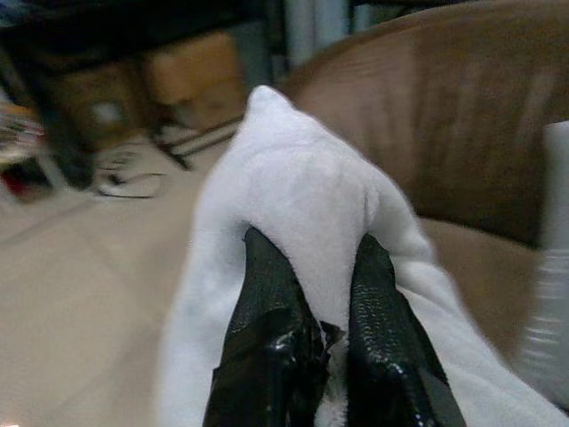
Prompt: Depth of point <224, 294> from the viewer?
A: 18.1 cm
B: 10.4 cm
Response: B

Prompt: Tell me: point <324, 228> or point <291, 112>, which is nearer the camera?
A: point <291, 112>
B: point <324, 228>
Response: B

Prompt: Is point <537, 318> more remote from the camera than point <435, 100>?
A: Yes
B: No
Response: B

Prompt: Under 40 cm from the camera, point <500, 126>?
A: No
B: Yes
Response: A

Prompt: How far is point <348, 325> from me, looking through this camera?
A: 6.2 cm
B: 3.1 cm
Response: A

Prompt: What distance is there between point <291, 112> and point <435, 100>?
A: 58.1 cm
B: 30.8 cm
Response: A

